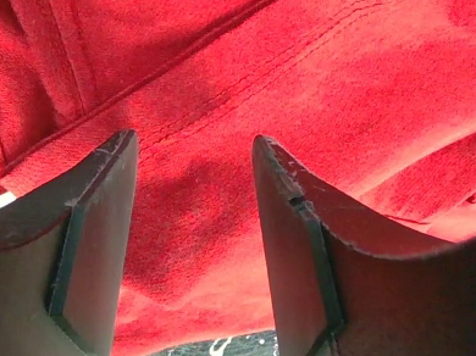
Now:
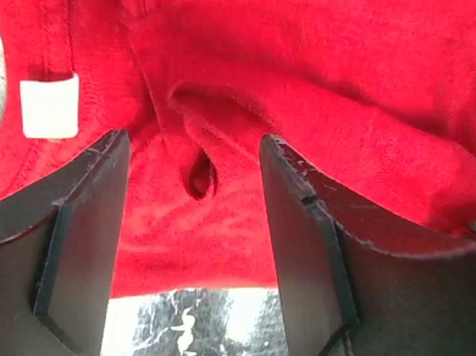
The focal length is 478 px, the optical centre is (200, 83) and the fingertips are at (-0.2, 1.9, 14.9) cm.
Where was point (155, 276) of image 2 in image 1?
[123, 345]
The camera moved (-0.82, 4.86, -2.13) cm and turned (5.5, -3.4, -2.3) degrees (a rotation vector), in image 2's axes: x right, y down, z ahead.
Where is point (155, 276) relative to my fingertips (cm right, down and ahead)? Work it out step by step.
Same point in image 1: (123, 345)
Lens distortion: small
With the camera's turn undone = (123, 345) rotated by (-5.5, 3.4, 2.3) degrees = (136, 403)
Parallax in y = 403 - 276 = 127 px
Pixels from centre = 403 - 83 = 320 px
Depth = (focal length · move down - pixels from centre · move ahead) / parallax = (478 · 4.86 - 320 · (-2.13)) / 127 = (2323.08 - (-681.6)) / 127 = 3004.68 / 127 = 23.7 cm
Right of the camera = (x - centre x) · depth / focal length = (155 - 200) · 23.7 / 478 = -2.2 cm
Down from the camera = (y - centre y) · depth / focal length = (276 - 83) · 23.7 / 478 = 9.6 cm
Offset = (right, down, depth) - fingertips = (-2.2, 9.6, 23.7) - (-0.2, 1.9, 14.9) = (-2.0, 7.7, 8.8) cm
Would closing now pinch that exact spot? no
